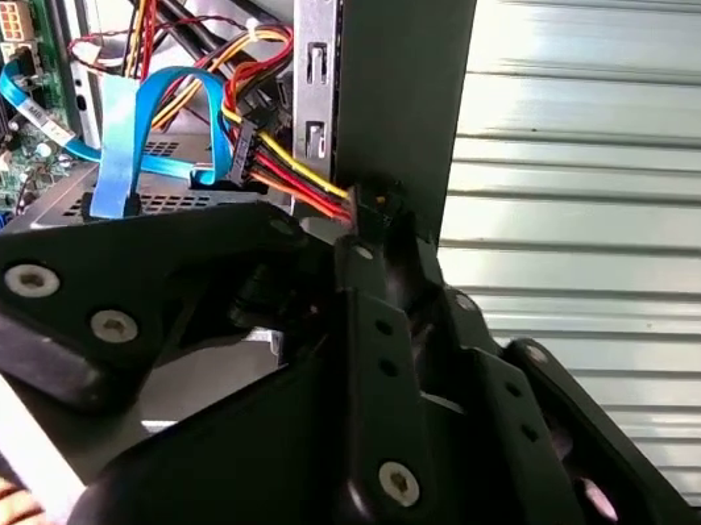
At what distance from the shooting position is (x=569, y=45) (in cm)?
31.1

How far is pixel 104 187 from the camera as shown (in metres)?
0.128

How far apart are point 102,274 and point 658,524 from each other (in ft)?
0.315

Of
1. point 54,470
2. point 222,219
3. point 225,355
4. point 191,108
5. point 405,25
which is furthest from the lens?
point 191,108

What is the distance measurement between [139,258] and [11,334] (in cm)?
2.4

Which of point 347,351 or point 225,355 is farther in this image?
point 225,355

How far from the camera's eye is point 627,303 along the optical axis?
411 mm

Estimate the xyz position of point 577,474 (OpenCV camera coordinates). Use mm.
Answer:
(45, 42, 102)

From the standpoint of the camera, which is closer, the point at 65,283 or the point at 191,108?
the point at 65,283

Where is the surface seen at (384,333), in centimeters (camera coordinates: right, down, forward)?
(0.6, 1.3, 9.3)

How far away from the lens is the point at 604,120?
33.6cm

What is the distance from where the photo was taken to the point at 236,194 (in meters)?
0.243

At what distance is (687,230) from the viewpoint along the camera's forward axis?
0.380 meters

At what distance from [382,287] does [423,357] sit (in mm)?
19

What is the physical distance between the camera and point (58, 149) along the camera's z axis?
309 mm

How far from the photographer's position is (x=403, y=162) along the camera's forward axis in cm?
16.0

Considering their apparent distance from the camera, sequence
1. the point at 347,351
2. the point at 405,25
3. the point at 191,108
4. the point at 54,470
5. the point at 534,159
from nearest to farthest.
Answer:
the point at 54,470, the point at 347,351, the point at 405,25, the point at 191,108, the point at 534,159

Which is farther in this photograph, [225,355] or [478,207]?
[478,207]

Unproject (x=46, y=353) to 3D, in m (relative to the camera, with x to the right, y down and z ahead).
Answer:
(-0.038, 0.011, 0.064)

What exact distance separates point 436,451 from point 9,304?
0.065 meters

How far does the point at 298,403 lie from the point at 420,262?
66 millimetres

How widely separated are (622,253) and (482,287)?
0.105 metres

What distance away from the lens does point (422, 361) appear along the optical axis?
117 mm
